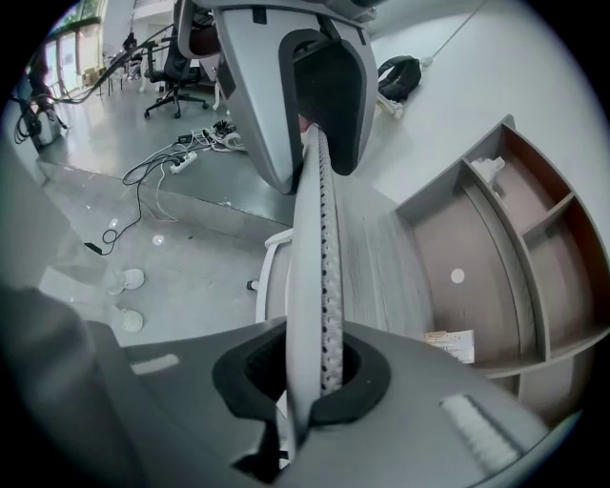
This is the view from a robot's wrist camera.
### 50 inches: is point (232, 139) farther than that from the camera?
no

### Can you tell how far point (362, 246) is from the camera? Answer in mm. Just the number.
348

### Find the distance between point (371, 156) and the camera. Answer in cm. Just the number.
96.0

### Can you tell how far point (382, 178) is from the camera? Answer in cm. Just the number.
82.6

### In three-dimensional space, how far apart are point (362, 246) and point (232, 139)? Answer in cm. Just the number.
112.1

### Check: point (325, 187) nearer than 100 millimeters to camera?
yes

